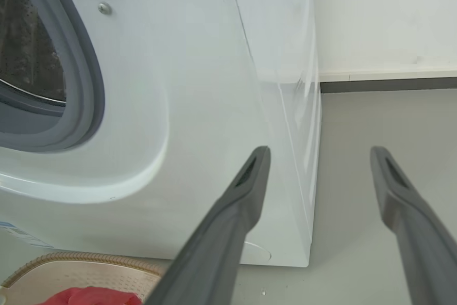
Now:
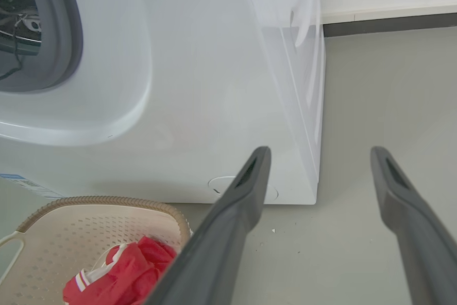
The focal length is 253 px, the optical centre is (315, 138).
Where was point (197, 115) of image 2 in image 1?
[202, 182]
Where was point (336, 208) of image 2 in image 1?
[331, 269]
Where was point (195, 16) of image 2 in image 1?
[214, 106]
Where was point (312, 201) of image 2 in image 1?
[305, 263]
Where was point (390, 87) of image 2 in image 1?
[383, 144]
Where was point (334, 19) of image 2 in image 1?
[331, 78]
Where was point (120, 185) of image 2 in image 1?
[112, 239]
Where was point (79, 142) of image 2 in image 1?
[80, 198]
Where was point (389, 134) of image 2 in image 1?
hidden
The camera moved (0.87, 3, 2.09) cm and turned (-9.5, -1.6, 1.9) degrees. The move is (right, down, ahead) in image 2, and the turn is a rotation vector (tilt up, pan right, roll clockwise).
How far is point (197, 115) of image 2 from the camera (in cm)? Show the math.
Same point in image 1: (202, 182)
Lens distortion: small
Without the rotation = (202, 182) rotated by (9.5, 1.6, -1.9) degrees = (213, 143)
Disparity in y = 143 - 115 = 28 px
Pixels from centre = 143 - 138 = 5 px
Depth = (focal length * move down - pixels from centre * move ahead) / disparity = (253 * 3 - 5 * 2.09) / 28 = (759 - 10.45) / 28 = 748.55 / 28 = 26.7 cm
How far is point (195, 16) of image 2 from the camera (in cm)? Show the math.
Same point in image 1: (214, 106)
Lens distortion: small
Without the rotation = (214, 106) rotated by (9.5, 1.6, -1.9) degrees = (217, 66)
Disparity in y = 66 - 16 = 50 px
Pixels from centre = 66 - 138 = -72 px
Depth = (focal length * move down - pixels from centre * move ahead) / disparity = (253 * 3 - (-72) * 2.09) / 50 = (759 - (-150.48)) / 50 = 909.48 / 50 = 18.2 cm
